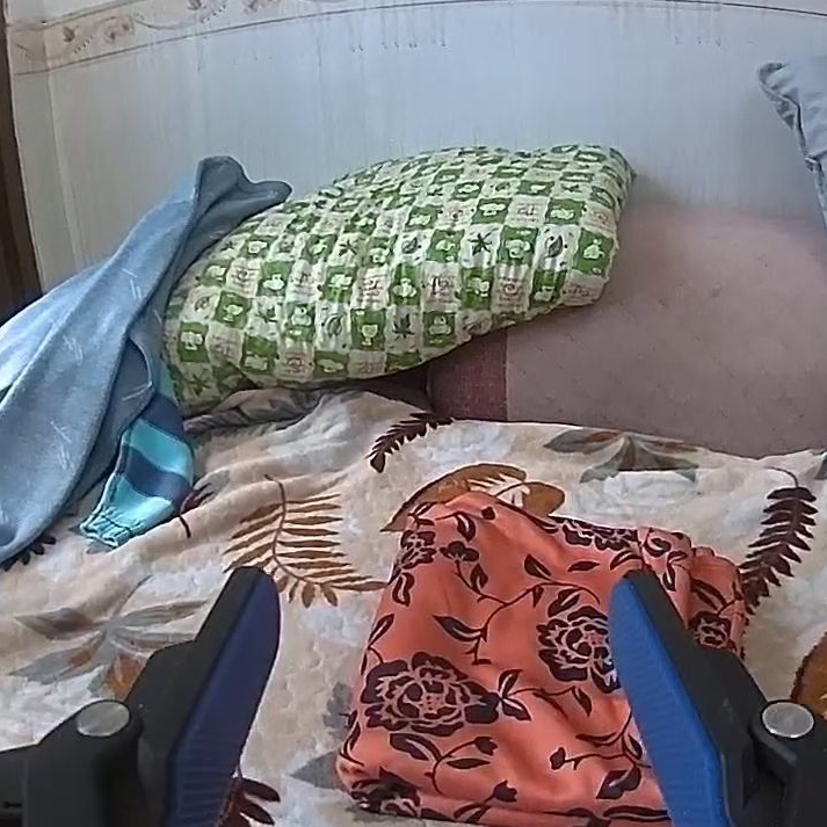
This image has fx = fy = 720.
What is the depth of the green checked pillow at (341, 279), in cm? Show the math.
Physical span ~ 51.4 cm
Opposite edges: (165, 325), (622, 206)
Span in the image = sqrt((622 - 165)**2 + (325 - 206)**2) = 472 px
Depth = focal length * physical span / span in the image = 720 * 51.4 / 472 = 78.4 cm
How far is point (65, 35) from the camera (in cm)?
109.7
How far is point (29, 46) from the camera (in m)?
1.081
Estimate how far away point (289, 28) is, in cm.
100.7
